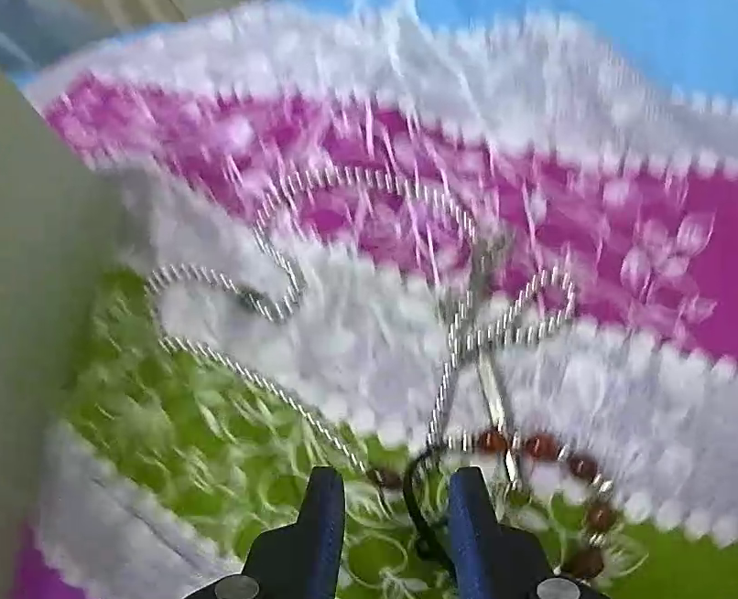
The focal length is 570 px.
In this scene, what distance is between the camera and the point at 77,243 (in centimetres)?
18.8

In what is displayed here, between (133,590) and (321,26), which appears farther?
(321,26)

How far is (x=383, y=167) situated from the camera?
0.636 feet

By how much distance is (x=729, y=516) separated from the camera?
11.8 centimetres

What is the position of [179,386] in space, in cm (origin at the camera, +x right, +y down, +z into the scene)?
(-6.1, 2.7, 17.1)

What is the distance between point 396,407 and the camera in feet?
0.506

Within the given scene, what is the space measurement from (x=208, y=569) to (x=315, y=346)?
0.073 m

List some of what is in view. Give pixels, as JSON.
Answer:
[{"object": "bead bracelet", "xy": [574, 461]}]

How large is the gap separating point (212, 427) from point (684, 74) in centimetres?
21.8

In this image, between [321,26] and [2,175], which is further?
[321,26]

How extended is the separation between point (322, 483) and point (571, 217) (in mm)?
118

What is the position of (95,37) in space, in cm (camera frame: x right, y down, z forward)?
(-29.5, -28.8, 51.0)

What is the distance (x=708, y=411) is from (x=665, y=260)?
0.051 meters

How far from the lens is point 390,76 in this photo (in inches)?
8.29

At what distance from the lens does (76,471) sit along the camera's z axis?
0.153 meters

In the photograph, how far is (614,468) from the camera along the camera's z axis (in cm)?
13.4

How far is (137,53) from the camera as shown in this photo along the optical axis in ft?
0.841
